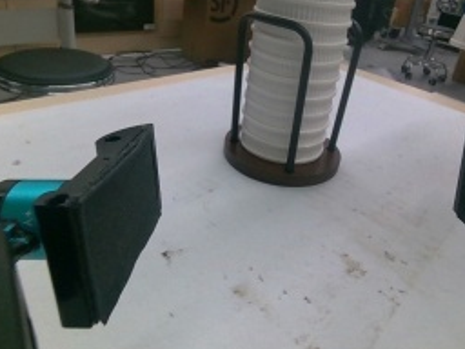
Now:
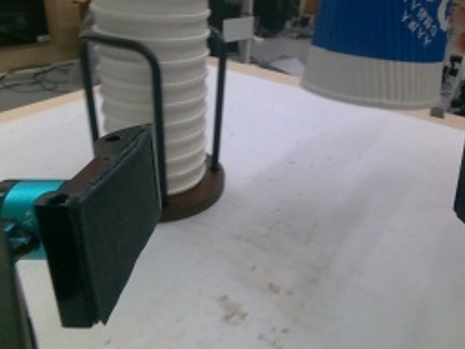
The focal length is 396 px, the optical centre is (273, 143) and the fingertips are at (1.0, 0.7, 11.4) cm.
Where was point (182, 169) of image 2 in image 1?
[309, 142]
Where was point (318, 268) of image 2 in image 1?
[430, 247]
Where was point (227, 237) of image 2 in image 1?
[345, 208]
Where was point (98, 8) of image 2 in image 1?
out of view
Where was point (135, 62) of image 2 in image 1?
[289, 40]
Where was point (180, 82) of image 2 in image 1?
[325, 63]
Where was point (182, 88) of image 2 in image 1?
[324, 68]
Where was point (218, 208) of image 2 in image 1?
[334, 183]
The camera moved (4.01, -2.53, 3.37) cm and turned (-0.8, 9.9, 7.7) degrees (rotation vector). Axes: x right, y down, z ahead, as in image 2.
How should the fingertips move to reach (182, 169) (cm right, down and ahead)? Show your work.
In image 1: (309, 142)
Lens distortion: small
With the camera's turn undone = (309, 142) rotated by (0.8, -9.9, -7.7) degrees = (240, 136)
Parallax in x = 240 - 182 = 58 px
Pixels from centre = 240 - 273 = -33 px
Depth = (focal length * move right - pixels from centre * move ahead) / parallax = (396 * 4.01 - (-33) * 3.37) / 58 = (1587.96 - (-111.21)) / 58 = 1699.17 / 58 = 29.3 cm
Right of the camera = (x - centre x) * depth / focal length = (182 - 273) * 29.3 / 396 = -6.7 cm
Down from the camera = (y - centre y) * depth / focal length = (169 - 143) * 29.3 / 396 = 1.9 cm
From the fingertips = (right, down, depth) - fingertips = (-6.7, 1.9, 29.3) - (1.0, 0.7, 11.4) = (-7.7, 1.2, 17.9) cm
Would closing now pinch that exact spot? no
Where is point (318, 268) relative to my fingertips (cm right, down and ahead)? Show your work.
In image 1: (430, 247)
Lens distortion: small
With the camera's turn undone = (430, 247) rotated by (0.8, -9.9, -7.7) degrees = (366, 219)
Parallax in y = 219 - 268 = -49 px
Pixels from centre = 219 - 143 = 76 px
Depth = (focal length * move down - pixels from centre * move ahead) / parallax = (396 * (-2.53) - 76 * 3.37) / (-49) = (-1001.88 - 256.12) / (-49) = -1258 / (-49) = 25.7 cm
Right of the camera = (x - centre x) * depth / focal length = (318 - 273) * 25.7 / 396 = 2.9 cm
Down from the camera = (y - centre y) * depth / focal length = (268 - 143) * 25.7 / 396 = 8.1 cm
From the fingertips = (right, down, depth) - fingertips = (2.9, 8.1, 25.7) - (1.0, 0.7, 11.4) = (1.9, 7.4, 14.3) cm
Would closing now pinch that exact spot? no
